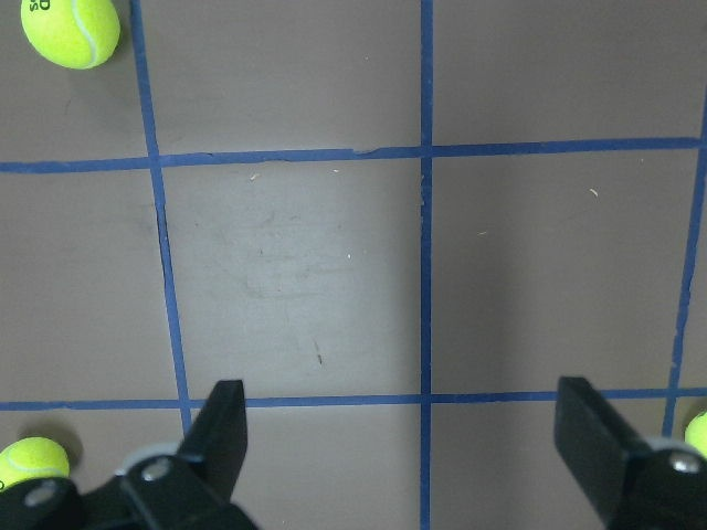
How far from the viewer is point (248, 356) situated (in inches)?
19.65

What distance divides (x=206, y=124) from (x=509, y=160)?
0.869 ft

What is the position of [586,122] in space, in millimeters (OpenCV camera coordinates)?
(191, -121, 441)

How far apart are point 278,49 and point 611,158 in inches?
11.78

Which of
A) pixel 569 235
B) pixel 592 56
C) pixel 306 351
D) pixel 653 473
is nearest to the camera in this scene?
pixel 653 473

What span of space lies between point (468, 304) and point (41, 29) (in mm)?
406

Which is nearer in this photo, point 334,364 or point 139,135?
point 139,135

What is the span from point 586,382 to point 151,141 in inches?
16.48

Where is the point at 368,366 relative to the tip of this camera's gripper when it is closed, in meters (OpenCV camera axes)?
(-0.006, 0.061, 0.341)

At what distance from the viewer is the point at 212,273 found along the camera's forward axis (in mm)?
479

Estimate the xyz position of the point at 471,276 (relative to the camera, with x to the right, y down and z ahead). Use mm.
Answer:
(100, 12, 476)

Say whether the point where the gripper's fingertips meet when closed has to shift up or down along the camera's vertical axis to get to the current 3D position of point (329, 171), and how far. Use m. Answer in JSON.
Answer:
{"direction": "up", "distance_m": 0.119}

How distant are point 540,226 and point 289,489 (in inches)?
14.32

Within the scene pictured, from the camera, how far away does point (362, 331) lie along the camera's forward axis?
491 mm

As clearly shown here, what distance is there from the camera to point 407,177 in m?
0.454

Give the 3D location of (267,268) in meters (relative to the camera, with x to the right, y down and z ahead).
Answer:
(-0.088, 0.005, 0.477)

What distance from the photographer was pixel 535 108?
0.438 m

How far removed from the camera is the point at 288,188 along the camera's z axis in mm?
458

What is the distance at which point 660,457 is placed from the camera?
10.2 centimetres

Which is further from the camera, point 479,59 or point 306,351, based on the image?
point 306,351

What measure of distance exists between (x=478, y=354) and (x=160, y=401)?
316 mm

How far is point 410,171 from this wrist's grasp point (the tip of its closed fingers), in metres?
0.318

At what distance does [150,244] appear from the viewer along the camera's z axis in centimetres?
47.2

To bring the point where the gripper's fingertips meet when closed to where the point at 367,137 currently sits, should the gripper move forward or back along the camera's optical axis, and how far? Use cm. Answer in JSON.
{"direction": "forward", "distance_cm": 28.7}

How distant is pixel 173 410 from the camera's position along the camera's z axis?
51.5 centimetres

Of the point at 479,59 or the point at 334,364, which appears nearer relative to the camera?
the point at 479,59

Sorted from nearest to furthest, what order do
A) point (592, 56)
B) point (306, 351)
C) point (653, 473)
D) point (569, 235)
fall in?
point (653, 473)
point (592, 56)
point (569, 235)
point (306, 351)
